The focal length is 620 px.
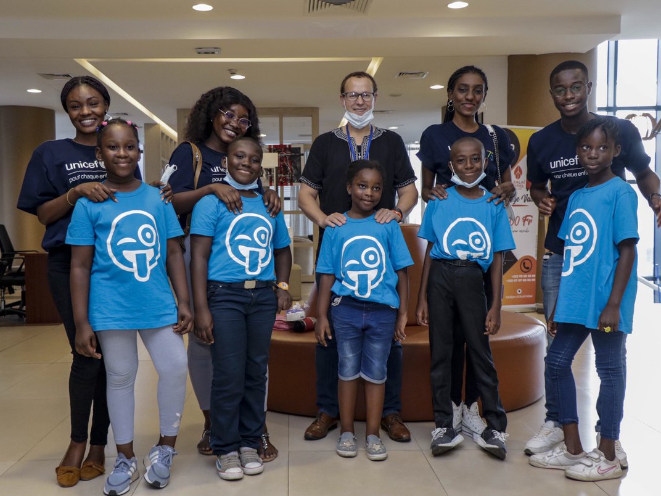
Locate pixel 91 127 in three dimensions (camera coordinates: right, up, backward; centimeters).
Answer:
(-88, 44, -230)

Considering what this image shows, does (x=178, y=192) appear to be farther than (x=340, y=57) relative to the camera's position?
No

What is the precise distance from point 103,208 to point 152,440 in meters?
1.22

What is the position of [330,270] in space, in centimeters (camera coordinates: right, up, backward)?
(0, -9, -260)

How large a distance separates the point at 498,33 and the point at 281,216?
4068 millimetres

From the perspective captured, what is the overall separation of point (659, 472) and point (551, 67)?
506cm

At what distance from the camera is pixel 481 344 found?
8.30 feet

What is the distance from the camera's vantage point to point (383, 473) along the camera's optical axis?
2.39 meters

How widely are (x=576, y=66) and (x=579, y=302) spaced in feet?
3.13

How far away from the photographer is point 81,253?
7.03 feet

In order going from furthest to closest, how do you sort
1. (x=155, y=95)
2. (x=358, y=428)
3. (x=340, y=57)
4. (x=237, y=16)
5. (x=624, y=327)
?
(x=155, y=95)
(x=340, y=57)
(x=237, y=16)
(x=358, y=428)
(x=624, y=327)

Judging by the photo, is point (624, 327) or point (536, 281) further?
point (536, 281)

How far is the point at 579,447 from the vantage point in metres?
2.43

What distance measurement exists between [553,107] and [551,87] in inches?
166

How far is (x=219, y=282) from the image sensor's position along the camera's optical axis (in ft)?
7.65

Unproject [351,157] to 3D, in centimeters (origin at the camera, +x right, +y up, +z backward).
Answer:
(9, 40, -274)

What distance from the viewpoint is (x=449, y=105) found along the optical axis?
2.75 metres

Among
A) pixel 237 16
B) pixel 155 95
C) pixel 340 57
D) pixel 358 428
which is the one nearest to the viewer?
pixel 358 428

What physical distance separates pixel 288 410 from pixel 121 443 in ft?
3.49

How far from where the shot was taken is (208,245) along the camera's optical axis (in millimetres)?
2319

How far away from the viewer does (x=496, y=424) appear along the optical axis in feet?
8.34

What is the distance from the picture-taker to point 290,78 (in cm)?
814

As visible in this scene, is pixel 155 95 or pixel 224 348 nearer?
pixel 224 348
